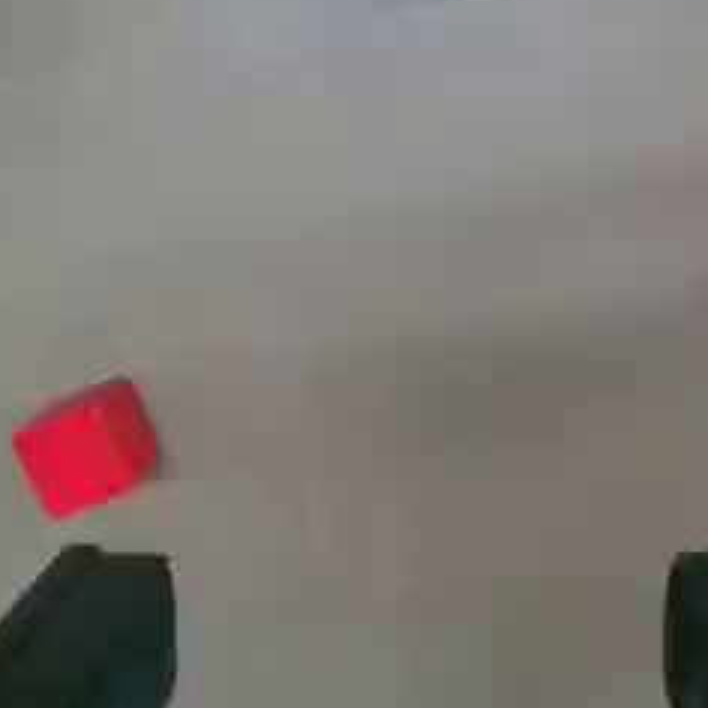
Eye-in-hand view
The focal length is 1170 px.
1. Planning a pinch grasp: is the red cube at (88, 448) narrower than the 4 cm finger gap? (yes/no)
no
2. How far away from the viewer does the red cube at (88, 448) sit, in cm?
57.3 cm
